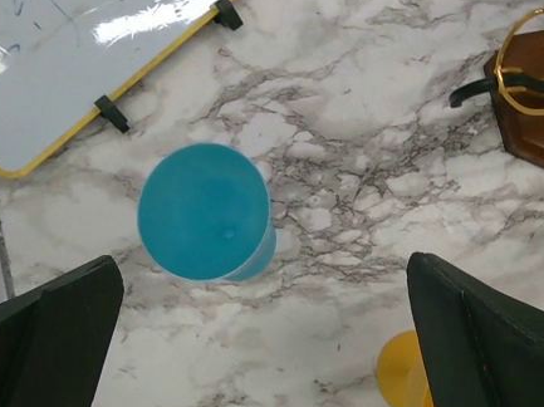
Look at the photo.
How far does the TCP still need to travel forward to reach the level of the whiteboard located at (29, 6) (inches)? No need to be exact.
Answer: I'd say 12 in.
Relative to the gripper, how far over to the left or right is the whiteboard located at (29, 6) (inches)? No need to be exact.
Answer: Roughly 8 in left for the whiteboard located at (29, 6).
